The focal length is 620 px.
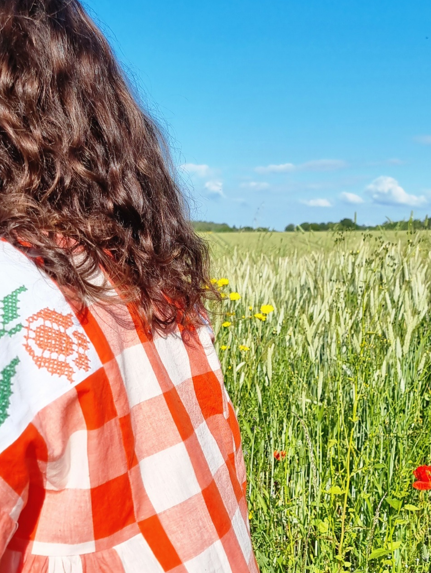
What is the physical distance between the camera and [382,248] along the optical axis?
110 inches

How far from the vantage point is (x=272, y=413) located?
6.47 feet

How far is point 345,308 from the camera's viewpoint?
252 centimetres

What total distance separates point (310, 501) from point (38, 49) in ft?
4.69

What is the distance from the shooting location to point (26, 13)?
839 mm

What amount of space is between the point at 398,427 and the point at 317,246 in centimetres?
284

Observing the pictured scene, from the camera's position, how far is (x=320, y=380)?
1981 mm

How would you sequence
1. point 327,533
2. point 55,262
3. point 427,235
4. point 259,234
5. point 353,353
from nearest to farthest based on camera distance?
point 55,262 → point 327,533 → point 353,353 → point 427,235 → point 259,234

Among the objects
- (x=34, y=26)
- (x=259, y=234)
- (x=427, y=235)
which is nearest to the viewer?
(x=34, y=26)

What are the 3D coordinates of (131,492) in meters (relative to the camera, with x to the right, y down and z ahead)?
(-0.10, 0.24, 0.70)

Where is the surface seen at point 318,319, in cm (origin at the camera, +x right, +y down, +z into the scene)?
(40, 13, 245)

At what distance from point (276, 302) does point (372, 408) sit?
1.13 m

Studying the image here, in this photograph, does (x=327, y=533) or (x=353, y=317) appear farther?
(x=353, y=317)

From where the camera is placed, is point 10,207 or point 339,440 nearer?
point 10,207

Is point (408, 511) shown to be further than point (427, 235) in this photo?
No

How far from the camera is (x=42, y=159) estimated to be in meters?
0.81

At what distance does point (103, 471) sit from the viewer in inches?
25.8

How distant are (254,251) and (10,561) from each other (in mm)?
4998

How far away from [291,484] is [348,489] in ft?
0.76

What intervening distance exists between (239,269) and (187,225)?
2729mm

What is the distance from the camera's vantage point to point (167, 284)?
0.91m

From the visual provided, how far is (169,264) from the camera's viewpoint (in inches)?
37.0

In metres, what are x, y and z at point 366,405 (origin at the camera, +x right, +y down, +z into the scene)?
(0.47, 0.37, 1.95)
